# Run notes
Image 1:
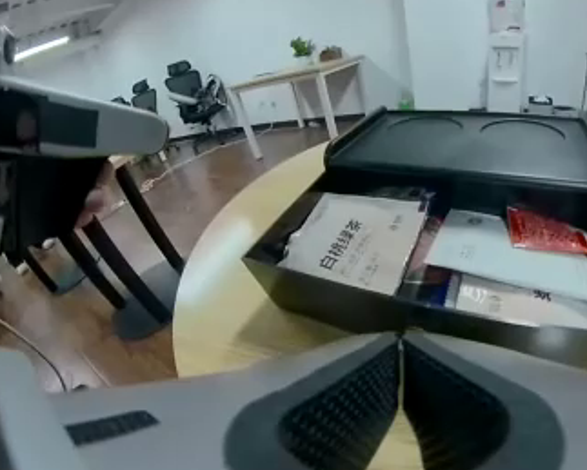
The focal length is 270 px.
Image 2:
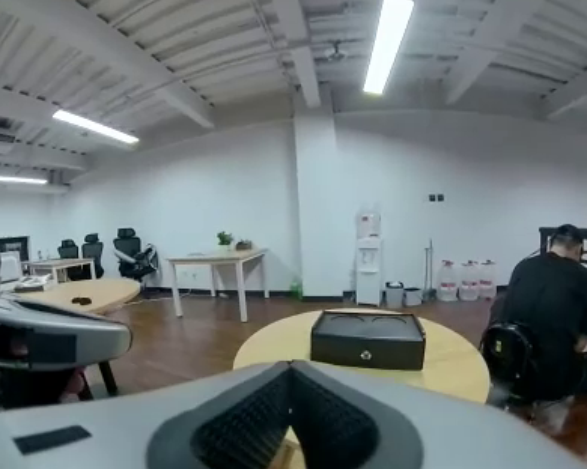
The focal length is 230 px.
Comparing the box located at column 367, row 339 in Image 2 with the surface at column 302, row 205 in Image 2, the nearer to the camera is the box located at column 367, row 339 in Image 2.
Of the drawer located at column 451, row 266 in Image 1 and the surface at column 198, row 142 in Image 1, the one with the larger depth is the surface at column 198, row 142 in Image 1.
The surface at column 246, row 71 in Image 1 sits 3.34 meters from the camera.
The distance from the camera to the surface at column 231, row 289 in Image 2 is 3.42 meters.
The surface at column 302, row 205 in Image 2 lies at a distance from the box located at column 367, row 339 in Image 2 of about 2.64 meters.
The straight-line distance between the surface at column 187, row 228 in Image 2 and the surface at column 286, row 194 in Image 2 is 1.76 meters.
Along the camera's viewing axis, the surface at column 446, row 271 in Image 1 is 0.16 meters out.
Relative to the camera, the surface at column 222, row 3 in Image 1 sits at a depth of 2.87 meters.
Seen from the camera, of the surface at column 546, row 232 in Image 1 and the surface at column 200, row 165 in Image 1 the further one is the surface at column 200, row 165 in Image 1.
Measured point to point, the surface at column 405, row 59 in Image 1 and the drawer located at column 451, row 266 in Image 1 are 2.88 meters apart.
